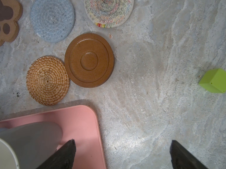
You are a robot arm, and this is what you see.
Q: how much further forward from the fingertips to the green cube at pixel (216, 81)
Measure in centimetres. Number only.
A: 9.6
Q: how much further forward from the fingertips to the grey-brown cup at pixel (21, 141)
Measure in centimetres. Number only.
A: 3.4
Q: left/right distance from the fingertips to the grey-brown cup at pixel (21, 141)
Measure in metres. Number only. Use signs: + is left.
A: 0.147
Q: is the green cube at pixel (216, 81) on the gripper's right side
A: Yep
